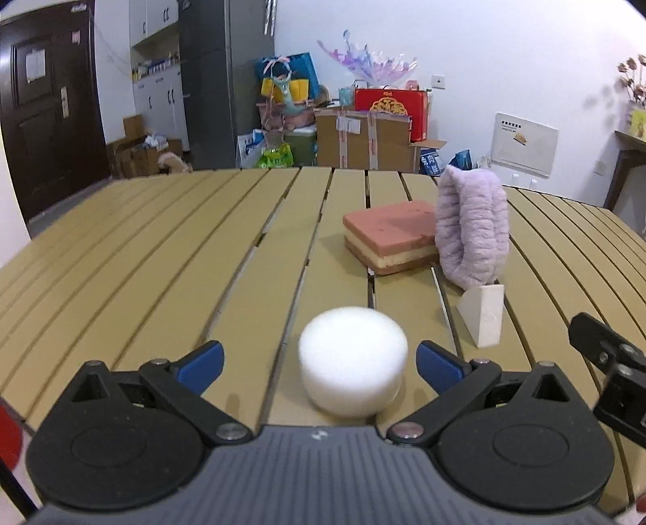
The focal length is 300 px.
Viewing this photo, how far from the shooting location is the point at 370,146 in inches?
56.15

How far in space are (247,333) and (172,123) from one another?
2.995 meters

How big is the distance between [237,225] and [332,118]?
130.6 centimetres

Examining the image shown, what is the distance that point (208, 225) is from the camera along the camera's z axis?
0.357 metres

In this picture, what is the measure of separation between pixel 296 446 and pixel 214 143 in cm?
230.3

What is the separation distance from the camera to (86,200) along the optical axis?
0.506 metres

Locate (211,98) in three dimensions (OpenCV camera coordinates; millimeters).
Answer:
(-776, -1208, 1792)

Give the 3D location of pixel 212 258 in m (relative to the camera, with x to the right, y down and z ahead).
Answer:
(-0.110, -0.011, 0.294)

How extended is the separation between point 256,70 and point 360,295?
85.88 inches

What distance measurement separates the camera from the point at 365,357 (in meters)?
0.148

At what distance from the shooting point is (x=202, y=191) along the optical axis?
0.464 meters

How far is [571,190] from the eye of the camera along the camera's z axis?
143.5cm

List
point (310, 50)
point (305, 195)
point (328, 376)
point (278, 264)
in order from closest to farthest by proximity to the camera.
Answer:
point (328, 376)
point (278, 264)
point (305, 195)
point (310, 50)

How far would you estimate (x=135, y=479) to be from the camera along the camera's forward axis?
0.122ft

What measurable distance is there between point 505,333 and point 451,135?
6.251ft

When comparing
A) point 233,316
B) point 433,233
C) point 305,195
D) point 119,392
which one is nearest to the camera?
point 119,392

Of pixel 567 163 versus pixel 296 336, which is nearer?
pixel 296 336

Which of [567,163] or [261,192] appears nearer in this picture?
[261,192]

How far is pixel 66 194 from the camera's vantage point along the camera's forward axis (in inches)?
87.01

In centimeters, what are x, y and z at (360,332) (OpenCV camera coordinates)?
(2.1, 3.4, 16.0)

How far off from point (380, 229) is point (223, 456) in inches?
9.29

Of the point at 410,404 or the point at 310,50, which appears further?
the point at 310,50

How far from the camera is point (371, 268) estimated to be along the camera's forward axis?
10.29 inches
